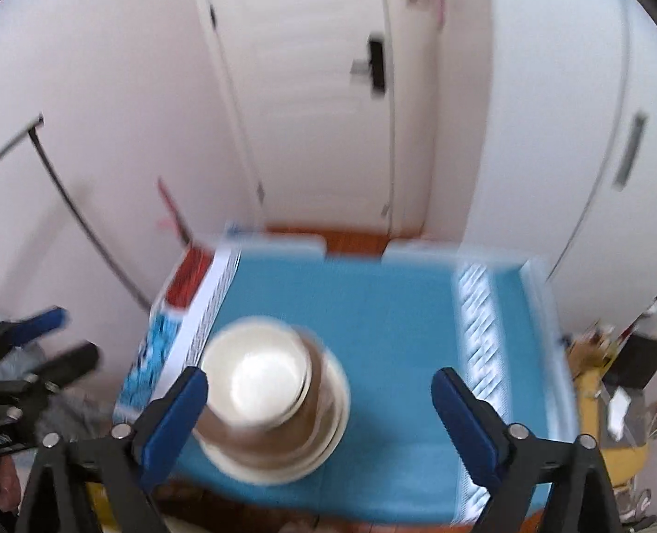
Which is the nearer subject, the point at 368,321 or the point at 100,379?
the point at 368,321

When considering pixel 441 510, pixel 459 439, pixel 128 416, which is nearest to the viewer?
pixel 459 439

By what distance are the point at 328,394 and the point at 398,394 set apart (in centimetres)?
10.7

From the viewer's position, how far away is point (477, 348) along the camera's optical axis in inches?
14.61

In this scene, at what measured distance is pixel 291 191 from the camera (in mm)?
1622

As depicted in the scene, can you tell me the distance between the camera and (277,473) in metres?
0.252

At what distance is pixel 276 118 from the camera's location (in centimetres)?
127.7

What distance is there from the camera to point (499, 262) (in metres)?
0.454

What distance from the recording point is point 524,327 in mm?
374

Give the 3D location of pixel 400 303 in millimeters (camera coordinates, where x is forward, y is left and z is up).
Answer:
(439, -113, -57)

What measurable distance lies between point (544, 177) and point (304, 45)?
1.054 meters

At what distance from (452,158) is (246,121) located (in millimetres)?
1025

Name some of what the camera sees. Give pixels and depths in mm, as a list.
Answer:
- white door (317, 114): 1231 mm
- blue box (386, 310): 434 mm

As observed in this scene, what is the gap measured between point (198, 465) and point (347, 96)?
4.479 feet

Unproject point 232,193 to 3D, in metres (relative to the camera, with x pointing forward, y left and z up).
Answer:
(1.422, 0.502, 0.395)

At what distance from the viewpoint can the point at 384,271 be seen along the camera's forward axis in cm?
48.3

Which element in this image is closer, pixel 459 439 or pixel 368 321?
pixel 459 439

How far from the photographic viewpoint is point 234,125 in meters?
1.283
